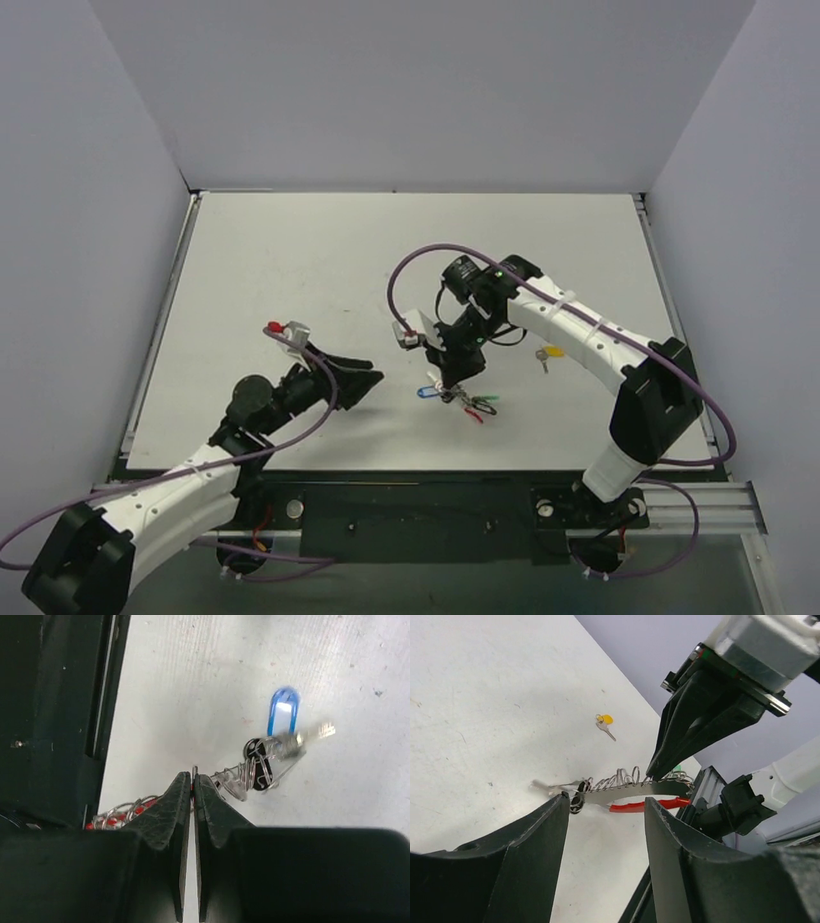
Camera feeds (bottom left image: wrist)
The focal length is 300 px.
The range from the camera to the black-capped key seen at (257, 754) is 26.9 cm.
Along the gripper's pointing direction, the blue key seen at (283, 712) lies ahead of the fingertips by 10.6 cm.
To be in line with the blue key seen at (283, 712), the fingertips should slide 7.7 cm to the right.
